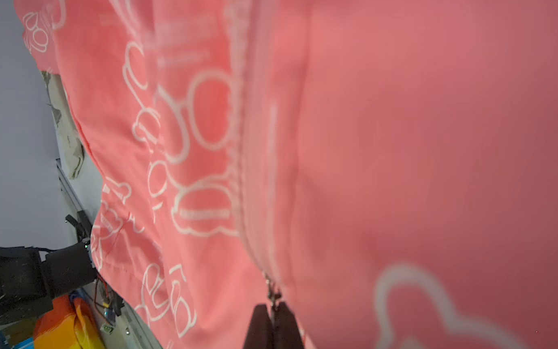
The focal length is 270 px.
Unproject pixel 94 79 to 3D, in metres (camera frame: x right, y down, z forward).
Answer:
(-0.107, -0.051, 0.152)

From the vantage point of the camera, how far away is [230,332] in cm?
12.8

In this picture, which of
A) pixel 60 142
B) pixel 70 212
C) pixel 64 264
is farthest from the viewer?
pixel 70 212

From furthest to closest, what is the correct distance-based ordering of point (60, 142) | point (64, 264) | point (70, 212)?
point (70, 212) > point (60, 142) > point (64, 264)

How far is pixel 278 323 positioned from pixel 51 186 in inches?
30.38

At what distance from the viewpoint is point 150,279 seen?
180 mm

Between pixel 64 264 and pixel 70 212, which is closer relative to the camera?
pixel 64 264

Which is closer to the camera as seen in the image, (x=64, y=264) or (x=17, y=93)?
(x=64, y=264)

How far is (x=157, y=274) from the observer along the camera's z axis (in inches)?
6.99

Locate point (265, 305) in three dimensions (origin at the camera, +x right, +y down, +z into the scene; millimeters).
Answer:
(-5, 41, 92)

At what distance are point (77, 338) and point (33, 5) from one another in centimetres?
65.1

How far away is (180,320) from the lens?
0.16 meters

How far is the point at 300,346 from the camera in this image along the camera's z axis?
7.5cm

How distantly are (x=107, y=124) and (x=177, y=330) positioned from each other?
0.399ft

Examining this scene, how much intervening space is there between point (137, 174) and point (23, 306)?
34.1cm

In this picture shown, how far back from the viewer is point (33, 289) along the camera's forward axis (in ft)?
1.14

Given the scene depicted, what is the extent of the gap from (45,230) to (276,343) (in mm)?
827

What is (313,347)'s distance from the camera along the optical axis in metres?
0.10

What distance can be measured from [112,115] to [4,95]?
57.6 cm

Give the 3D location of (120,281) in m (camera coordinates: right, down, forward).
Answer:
(-0.115, 0.072, 0.196)

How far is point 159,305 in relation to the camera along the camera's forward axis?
0.18 meters

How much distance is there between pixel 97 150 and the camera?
6.50 inches
